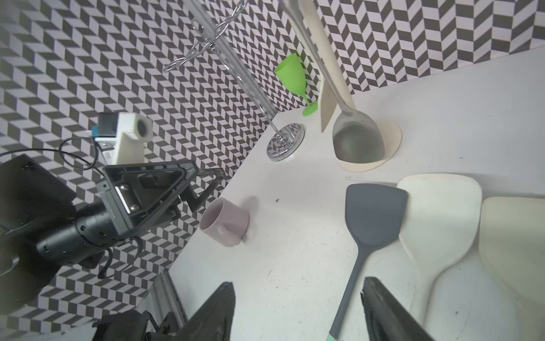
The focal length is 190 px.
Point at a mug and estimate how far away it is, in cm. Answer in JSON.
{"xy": [226, 221], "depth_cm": 45.5}
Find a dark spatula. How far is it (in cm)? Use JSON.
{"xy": [375, 212], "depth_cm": 28.7}
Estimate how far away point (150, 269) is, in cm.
63.1
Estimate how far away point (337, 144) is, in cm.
36.1
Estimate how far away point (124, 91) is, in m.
0.556
